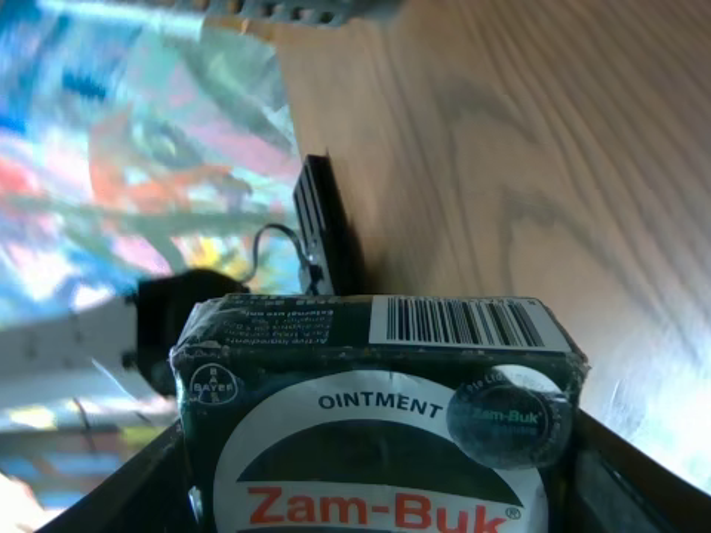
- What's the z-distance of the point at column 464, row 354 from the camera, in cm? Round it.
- 7 centimetres
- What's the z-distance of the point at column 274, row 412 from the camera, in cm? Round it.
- 7 centimetres
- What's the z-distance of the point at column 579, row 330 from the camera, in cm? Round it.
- 21 centimetres
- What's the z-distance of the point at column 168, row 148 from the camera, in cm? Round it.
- 90 centimetres
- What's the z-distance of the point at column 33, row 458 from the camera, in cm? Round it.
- 140 centimetres
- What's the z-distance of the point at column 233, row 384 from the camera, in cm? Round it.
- 7 centimetres
